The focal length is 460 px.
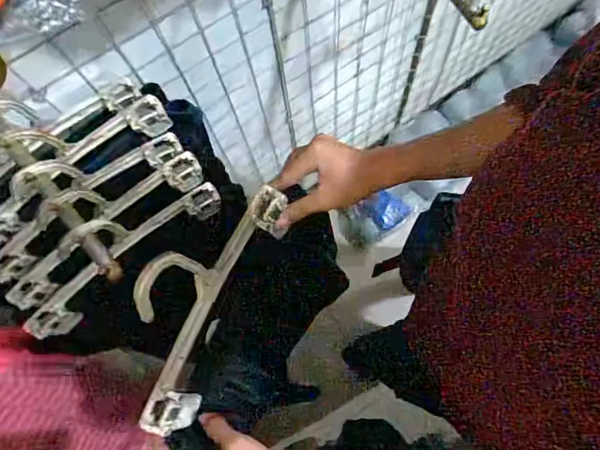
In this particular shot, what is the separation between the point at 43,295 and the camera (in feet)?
1.685

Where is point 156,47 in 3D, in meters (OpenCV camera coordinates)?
(-0.176, -0.218, 0.569)

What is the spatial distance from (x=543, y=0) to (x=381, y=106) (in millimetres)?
509

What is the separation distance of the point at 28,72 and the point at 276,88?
0.412 meters

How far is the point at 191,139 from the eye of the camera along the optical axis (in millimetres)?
557

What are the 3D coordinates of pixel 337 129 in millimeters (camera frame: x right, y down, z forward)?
(88, -224, 1089)

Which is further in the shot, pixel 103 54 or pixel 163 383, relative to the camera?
pixel 103 54

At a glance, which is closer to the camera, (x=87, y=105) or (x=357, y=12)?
(x=87, y=105)

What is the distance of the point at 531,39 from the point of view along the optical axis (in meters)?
1.338

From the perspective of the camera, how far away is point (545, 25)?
1.328 metres

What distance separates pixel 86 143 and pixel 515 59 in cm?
128.8

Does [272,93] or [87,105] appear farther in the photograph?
[272,93]

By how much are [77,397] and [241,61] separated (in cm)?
60.6

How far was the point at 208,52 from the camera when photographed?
632mm

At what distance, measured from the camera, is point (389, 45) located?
929mm

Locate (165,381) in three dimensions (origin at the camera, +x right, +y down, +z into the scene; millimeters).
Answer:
(-121, 141, 420)

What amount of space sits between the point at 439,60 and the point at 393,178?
782 millimetres

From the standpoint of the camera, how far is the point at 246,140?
891mm

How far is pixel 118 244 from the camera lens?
19.84 inches

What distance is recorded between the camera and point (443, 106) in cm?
136.6

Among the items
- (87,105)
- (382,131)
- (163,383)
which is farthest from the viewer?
(382,131)

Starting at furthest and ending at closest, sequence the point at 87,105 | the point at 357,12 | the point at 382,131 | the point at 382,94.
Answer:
the point at 382,131 → the point at 382,94 → the point at 357,12 → the point at 87,105

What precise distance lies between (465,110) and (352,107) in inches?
20.07
